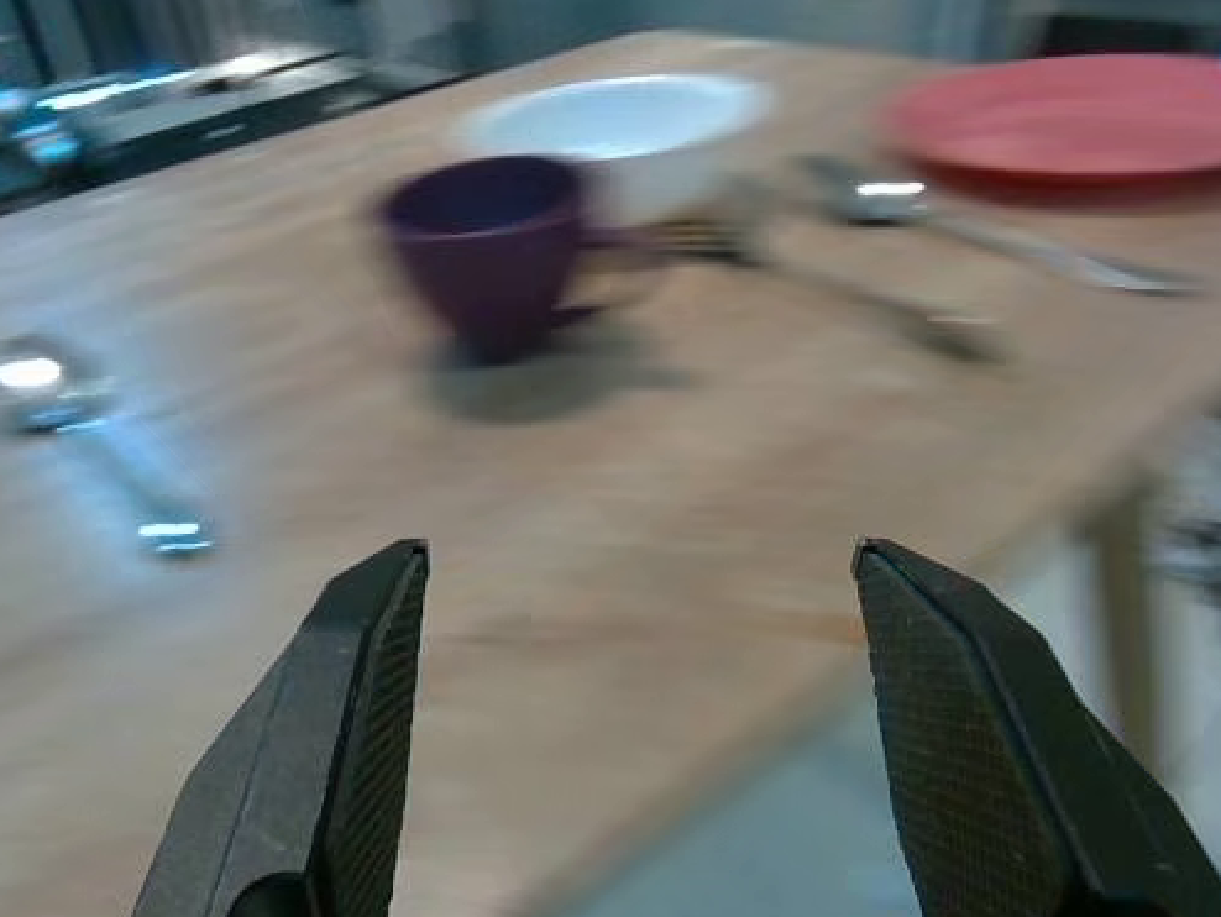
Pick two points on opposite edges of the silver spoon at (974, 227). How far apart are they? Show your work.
True size ≈ 17.9 cm
Edges: (815, 183), (1197, 289)
Size in pixels = √((1197 - 815)² + (289 - 183)²) = 396 px
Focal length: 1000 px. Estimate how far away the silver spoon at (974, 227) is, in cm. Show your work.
Depth = focal length × true size / size in pixels = 1000 × 17.9 / 396 = 45.2 cm
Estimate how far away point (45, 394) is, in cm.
41.1
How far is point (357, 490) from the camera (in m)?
0.319
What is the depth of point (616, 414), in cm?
34.1
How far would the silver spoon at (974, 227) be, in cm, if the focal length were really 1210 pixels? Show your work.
Depth = focal length × true size / size in pixels = 1210 × 17.9 / 396 = 54.7 cm
